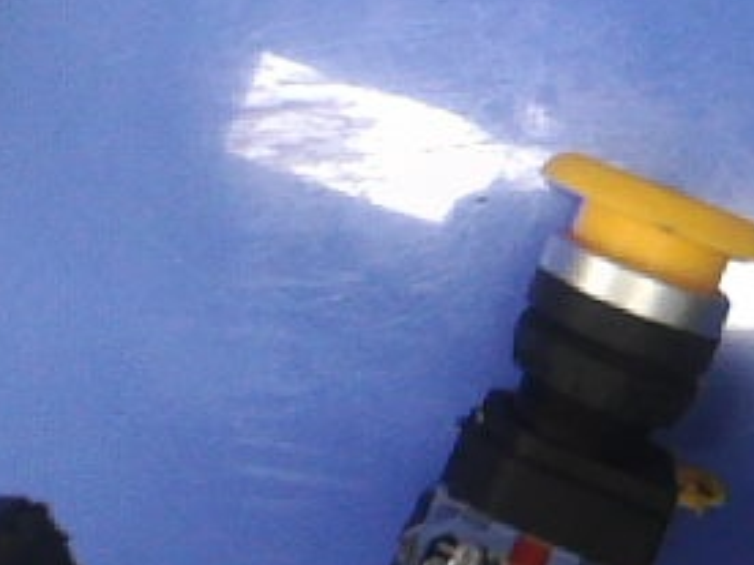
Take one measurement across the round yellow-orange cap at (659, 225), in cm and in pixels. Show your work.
Real size ~ 1.2 cm
Edge pixels: (642, 268), (674, 190)
Apparent size = sqrt((674 - 642)**2 + (268 - 190)**2) = 84 px
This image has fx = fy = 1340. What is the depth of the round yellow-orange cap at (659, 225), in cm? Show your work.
Distance = focal length * real size / apparent size = 1340 * 1.2 / 84 = 19.1 cm
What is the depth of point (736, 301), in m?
0.214
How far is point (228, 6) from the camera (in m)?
0.219
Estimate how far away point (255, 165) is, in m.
0.219
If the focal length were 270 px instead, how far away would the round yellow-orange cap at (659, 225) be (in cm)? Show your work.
Distance = focal length * real size / apparent size = 270 * 1.2 / 84 = 3.9 cm
